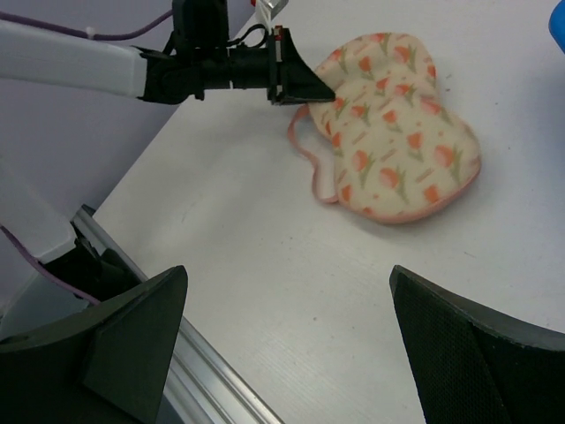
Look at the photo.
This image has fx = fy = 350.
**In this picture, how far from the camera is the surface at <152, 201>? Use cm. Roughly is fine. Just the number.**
71

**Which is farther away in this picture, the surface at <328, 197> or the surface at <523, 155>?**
surface at <328, 197>

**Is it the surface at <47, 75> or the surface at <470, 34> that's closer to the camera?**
surface at <47, 75>

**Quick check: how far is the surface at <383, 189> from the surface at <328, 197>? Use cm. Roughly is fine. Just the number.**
11

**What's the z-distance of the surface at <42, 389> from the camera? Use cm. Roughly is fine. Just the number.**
6

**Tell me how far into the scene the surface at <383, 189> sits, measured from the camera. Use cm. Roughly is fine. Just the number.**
42

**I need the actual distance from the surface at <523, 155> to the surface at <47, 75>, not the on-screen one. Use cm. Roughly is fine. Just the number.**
55

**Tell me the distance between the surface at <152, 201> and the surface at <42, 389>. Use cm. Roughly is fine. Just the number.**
69

